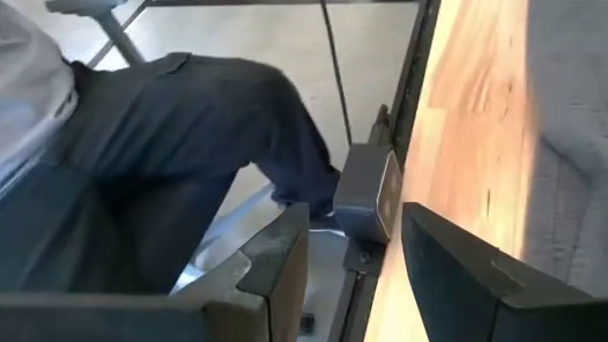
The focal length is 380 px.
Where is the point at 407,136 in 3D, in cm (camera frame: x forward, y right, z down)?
(28.2, 7.9, -2.6)

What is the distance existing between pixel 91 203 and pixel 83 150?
0.08m

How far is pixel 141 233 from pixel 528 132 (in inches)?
18.43

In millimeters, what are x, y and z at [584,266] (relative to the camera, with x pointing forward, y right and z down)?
(200, 155, 53)

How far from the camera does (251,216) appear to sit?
43.63 inches

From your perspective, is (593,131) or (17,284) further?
(17,284)

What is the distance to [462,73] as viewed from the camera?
300mm

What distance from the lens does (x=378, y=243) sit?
0.786ft

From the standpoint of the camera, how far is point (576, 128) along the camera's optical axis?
24.4 centimetres

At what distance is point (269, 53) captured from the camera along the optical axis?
64.92 inches

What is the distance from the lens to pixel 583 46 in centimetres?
27.9

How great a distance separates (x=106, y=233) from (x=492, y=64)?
0.47 meters

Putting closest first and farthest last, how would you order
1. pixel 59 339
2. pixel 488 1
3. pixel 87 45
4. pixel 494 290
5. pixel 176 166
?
1. pixel 59 339
2. pixel 494 290
3. pixel 488 1
4. pixel 176 166
5. pixel 87 45

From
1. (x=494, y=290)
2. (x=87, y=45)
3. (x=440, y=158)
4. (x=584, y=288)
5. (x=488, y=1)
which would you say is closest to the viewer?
(x=494, y=290)

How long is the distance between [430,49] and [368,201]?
195mm

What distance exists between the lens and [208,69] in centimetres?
62.0

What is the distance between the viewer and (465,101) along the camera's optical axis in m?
0.28

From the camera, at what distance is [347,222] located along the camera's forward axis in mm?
217

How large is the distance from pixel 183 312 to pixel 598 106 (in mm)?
308

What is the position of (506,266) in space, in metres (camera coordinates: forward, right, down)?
(0.067, 0.037, 0.017)

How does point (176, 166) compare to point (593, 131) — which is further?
point (176, 166)

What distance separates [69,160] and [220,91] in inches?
8.92
